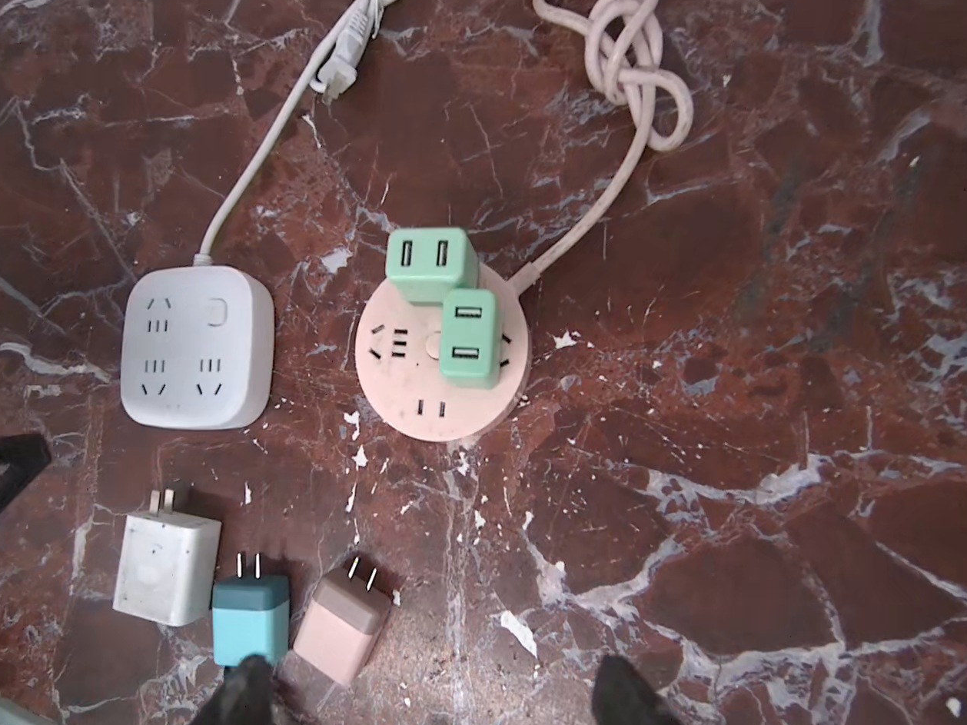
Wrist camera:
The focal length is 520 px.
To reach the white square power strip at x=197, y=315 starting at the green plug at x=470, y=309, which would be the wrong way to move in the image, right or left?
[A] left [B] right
B

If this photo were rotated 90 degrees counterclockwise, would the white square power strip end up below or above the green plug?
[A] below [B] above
A

